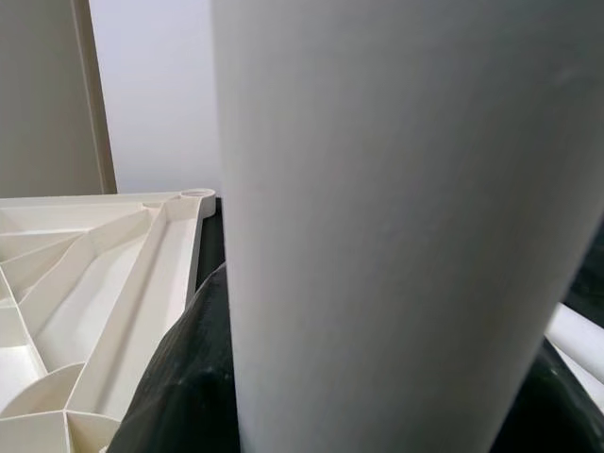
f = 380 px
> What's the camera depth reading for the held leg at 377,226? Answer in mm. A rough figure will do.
46
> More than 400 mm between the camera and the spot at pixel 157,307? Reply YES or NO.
NO
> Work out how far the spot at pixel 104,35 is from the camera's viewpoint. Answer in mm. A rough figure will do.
606
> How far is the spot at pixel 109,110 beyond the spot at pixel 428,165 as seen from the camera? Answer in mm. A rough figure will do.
597
